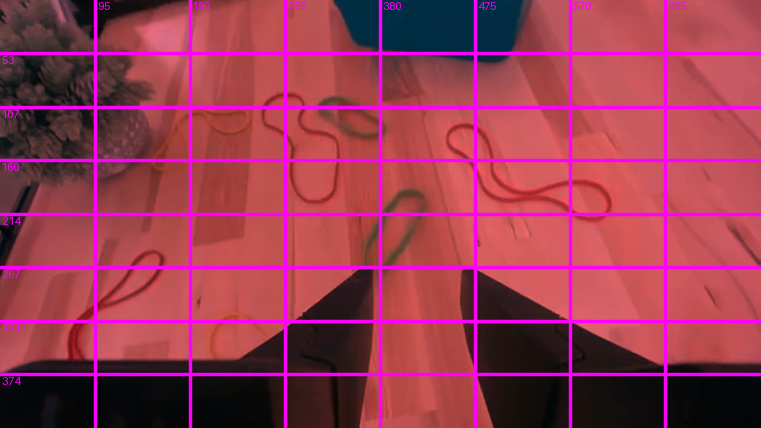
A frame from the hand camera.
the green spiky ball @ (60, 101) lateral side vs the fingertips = left
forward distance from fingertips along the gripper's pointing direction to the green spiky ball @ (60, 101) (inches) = 8
